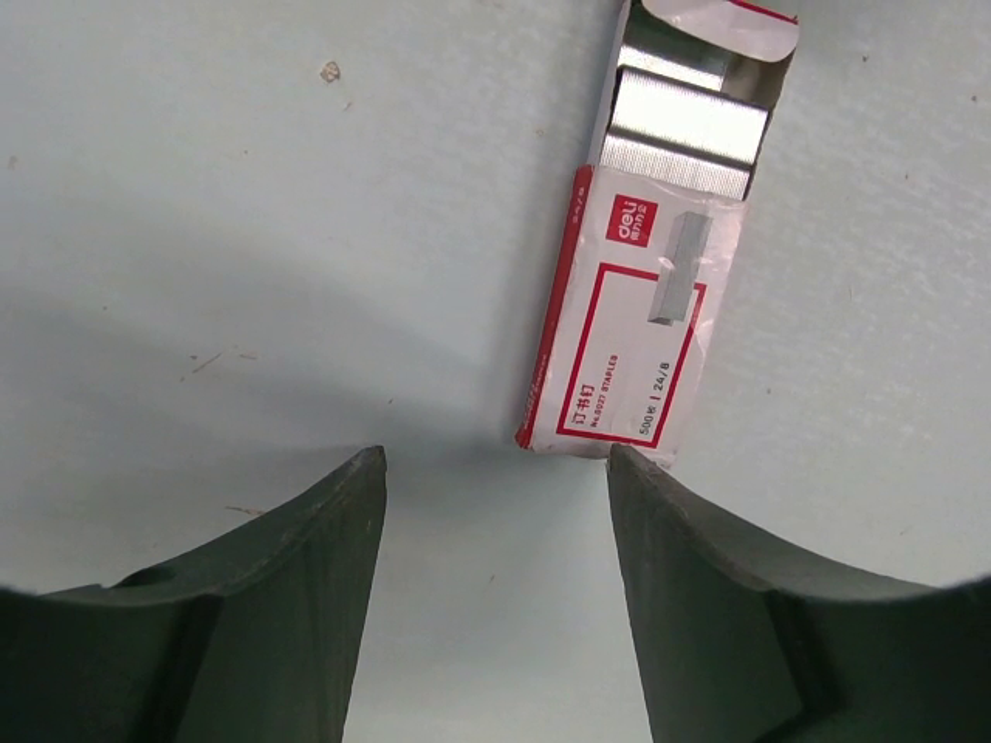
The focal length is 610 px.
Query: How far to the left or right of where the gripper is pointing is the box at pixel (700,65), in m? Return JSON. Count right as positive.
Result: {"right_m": 0.046}
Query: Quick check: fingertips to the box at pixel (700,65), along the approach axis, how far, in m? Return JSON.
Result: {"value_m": 0.057}
